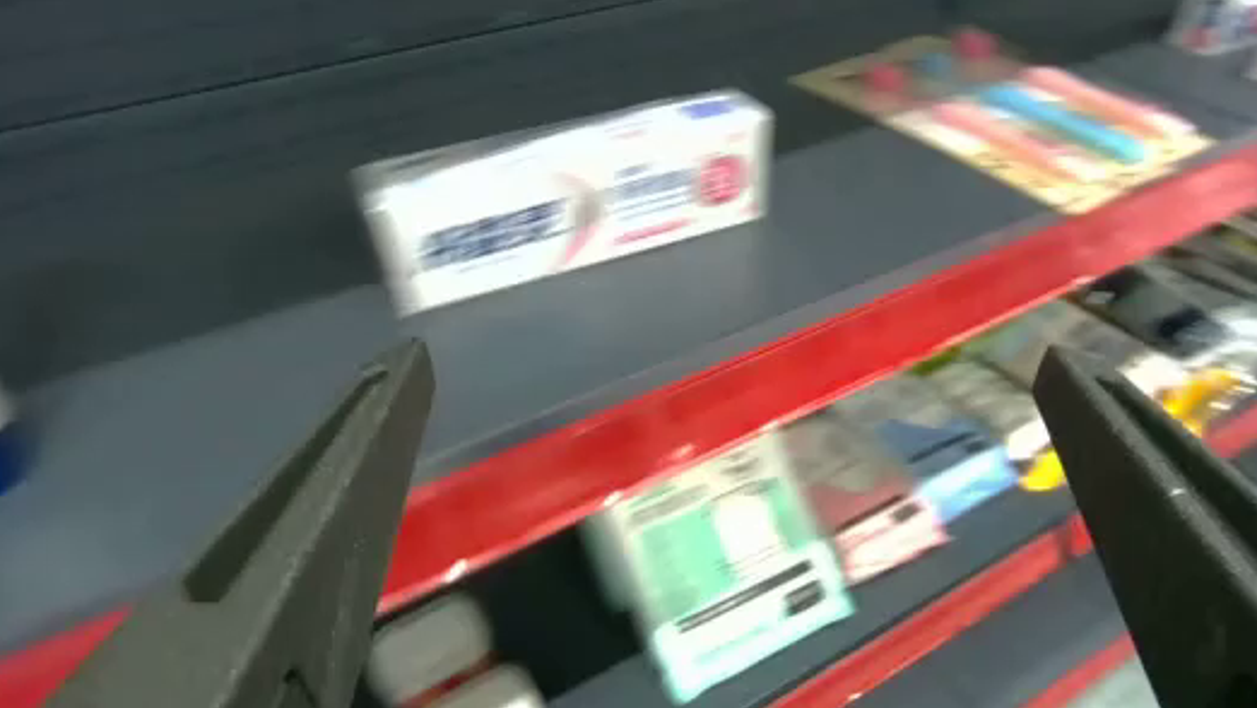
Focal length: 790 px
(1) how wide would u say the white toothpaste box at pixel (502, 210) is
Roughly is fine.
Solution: approx. 7cm
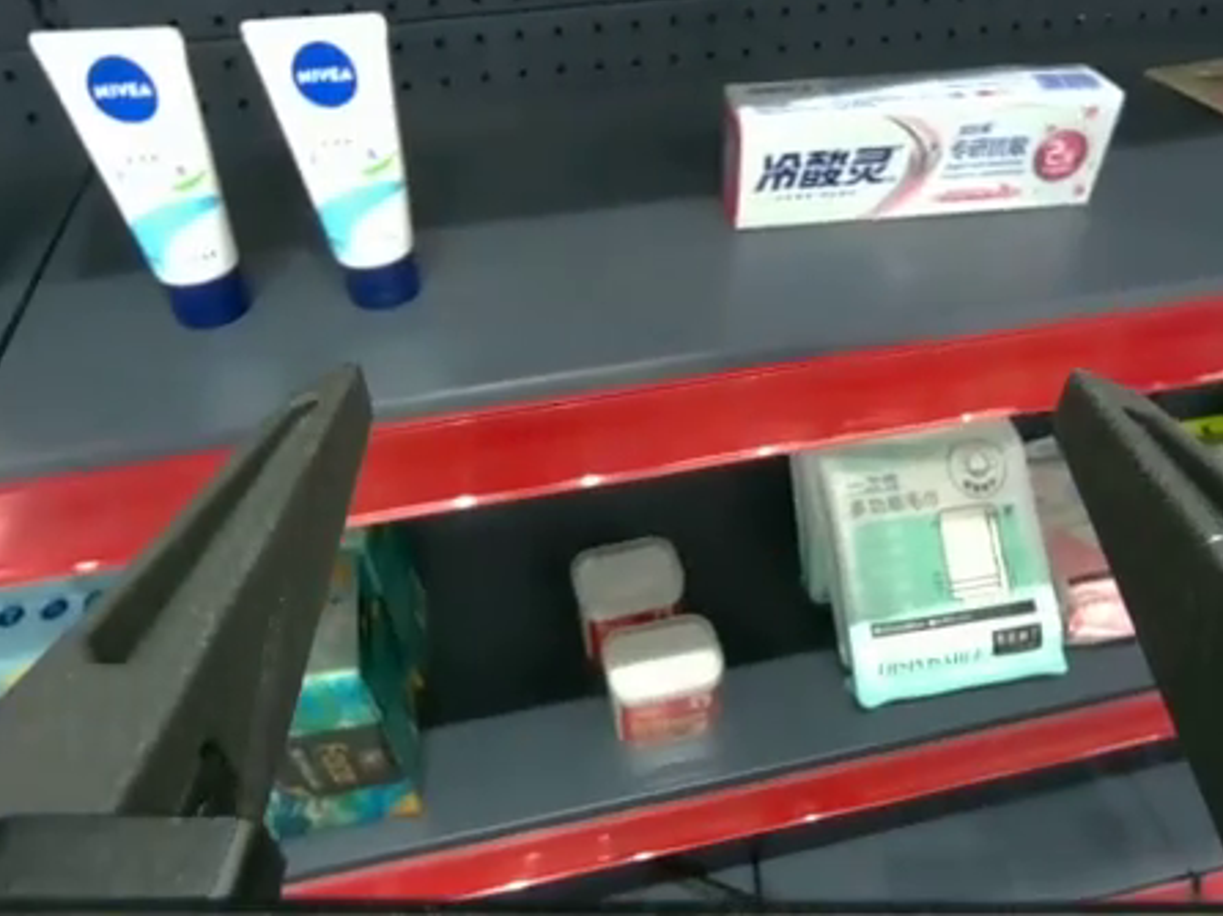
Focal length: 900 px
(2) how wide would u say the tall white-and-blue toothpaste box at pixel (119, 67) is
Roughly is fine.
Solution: approx. 5cm
